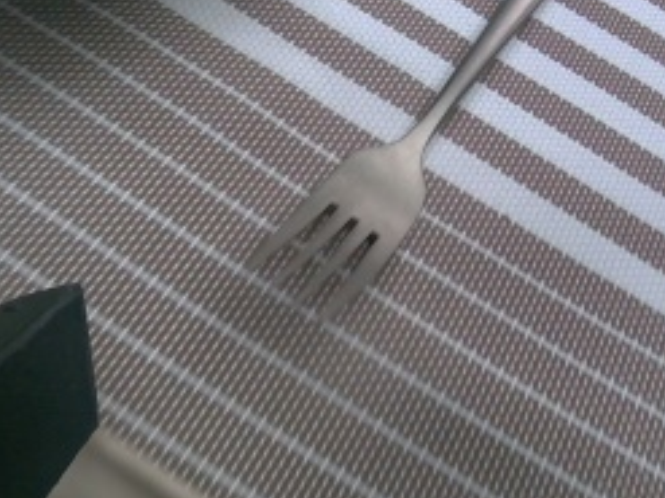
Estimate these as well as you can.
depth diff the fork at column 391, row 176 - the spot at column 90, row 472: 4.0 centimetres
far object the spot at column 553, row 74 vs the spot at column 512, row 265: the spot at column 553, row 74
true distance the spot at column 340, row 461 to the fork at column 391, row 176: 6.7 centimetres
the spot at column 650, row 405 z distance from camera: 13.7 centimetres
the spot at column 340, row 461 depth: 11.7 centimetres
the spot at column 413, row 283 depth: 13.5 centimetres
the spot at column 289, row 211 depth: 13.5 centimetres
